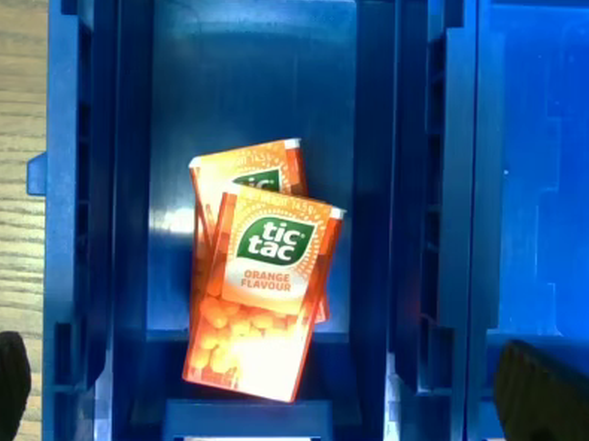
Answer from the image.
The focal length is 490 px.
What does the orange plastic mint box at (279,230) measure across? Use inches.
1.3 inches
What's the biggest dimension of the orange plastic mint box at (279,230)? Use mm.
63 millimeters
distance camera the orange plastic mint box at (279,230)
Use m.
0.142 meters
